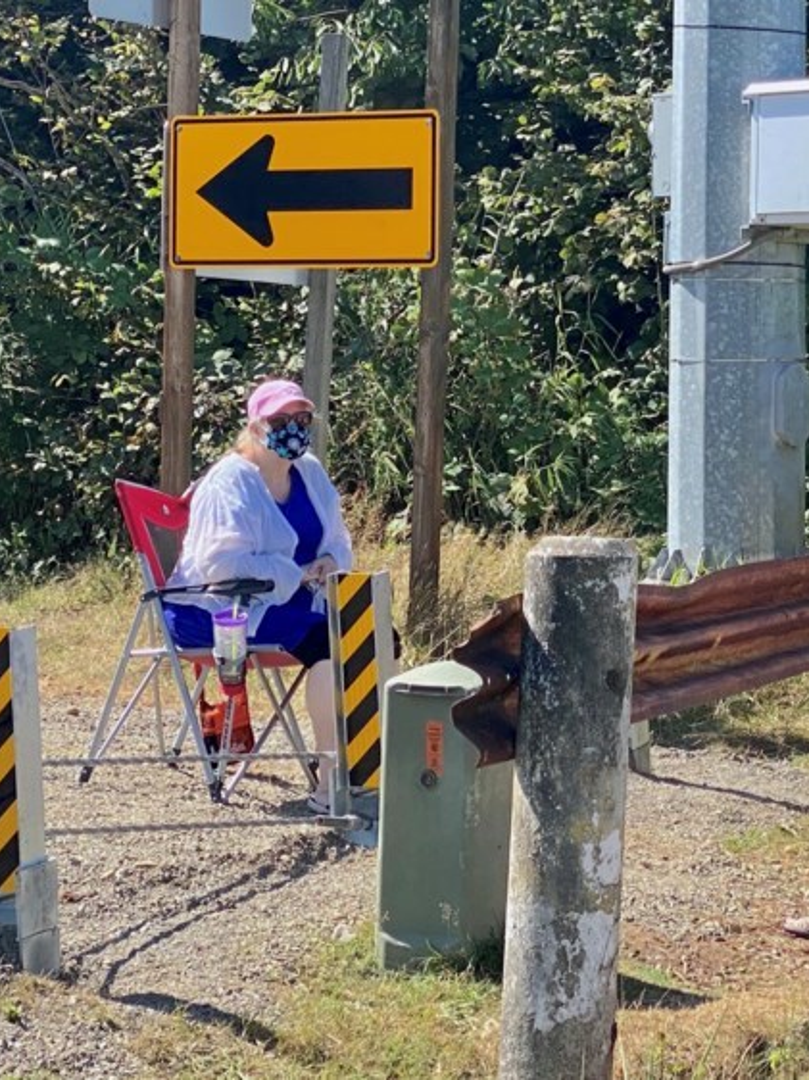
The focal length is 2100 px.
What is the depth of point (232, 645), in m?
7.520
